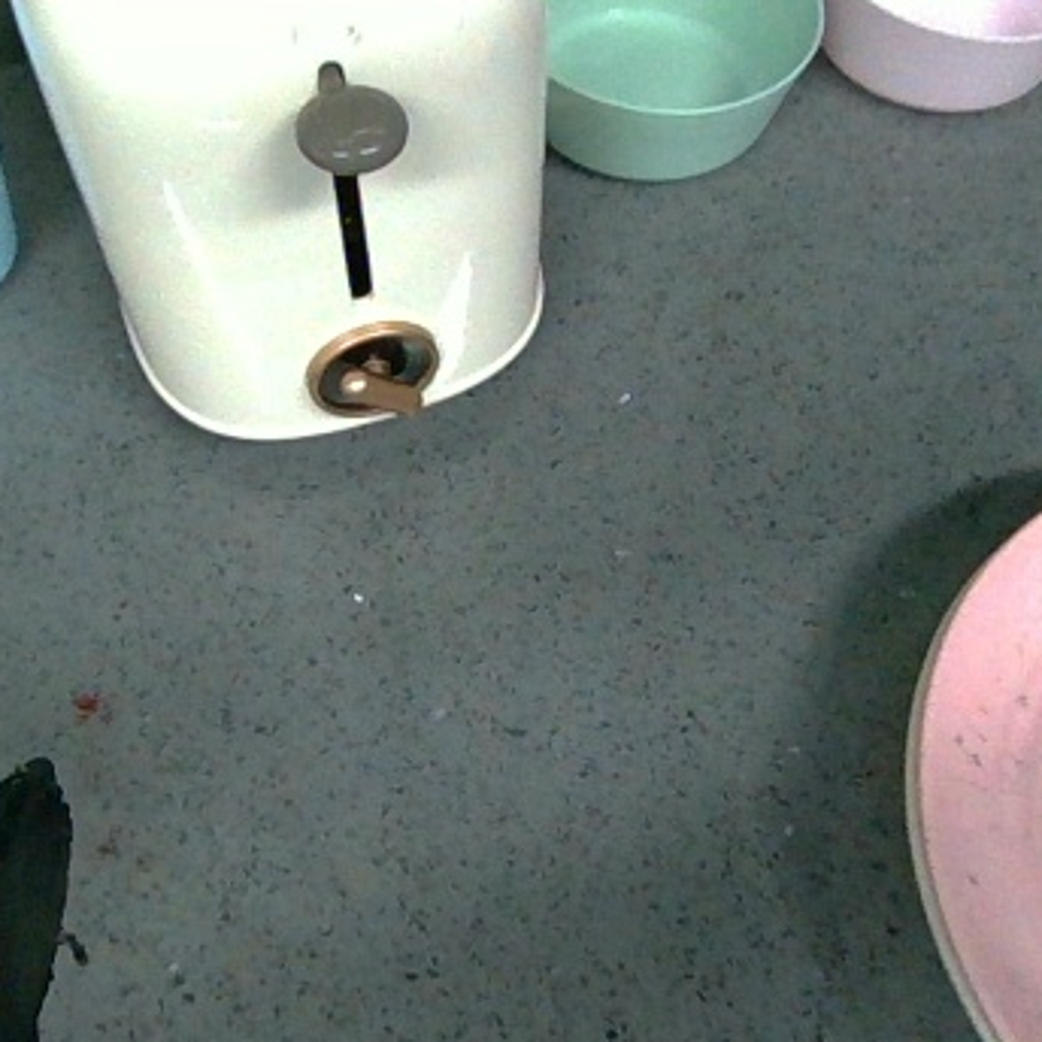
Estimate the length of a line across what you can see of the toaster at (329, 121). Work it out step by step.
Real span ≈ 12.4 cm
Opposite edges: (53, 121), (543, 121)
Span in the image = 543 - 53 = 490 px
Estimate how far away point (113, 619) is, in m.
0.367
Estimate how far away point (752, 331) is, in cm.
42.1
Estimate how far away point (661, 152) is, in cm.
43.5
